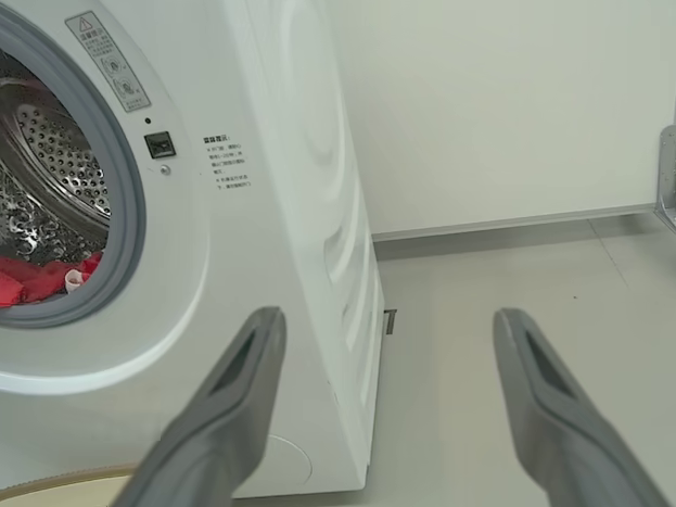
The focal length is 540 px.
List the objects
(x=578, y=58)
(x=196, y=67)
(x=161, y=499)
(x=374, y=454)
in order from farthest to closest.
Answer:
(x=578, y=58), (x=374, y=454), (x=196, y=67), (x=161, y=499)

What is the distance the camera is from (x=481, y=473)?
0.62 m

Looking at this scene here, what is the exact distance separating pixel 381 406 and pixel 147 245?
42.7 cm

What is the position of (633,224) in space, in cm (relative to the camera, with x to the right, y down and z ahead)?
(63.0, -6.5, 111.5)

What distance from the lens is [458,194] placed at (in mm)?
1064

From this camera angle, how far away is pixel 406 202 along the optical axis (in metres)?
1.08

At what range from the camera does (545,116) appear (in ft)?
3.22

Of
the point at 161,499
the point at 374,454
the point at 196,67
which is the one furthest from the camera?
the point at 374,454

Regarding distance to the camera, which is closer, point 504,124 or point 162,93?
point 162,93

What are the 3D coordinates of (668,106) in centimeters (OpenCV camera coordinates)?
(59.1, -26.3, 94.7)

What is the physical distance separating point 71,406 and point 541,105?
0.88 meters

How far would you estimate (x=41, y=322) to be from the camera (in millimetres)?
559

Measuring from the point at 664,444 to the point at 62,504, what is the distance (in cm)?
70.4

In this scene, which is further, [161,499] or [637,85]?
[637,85]

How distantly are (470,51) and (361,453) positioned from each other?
2.310 ft

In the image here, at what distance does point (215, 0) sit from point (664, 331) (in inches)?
29.96

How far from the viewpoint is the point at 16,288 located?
572 millimetres

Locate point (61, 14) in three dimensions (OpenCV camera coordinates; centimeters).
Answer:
(-20.9, -17.9, 43.1)

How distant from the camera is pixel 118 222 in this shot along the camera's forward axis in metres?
0.50

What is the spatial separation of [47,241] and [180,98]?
0.33 metres

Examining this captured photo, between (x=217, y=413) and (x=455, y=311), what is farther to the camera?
(x=455, y=311)

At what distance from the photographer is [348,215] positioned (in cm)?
74.7

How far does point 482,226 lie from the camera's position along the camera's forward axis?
108.8 centimetres
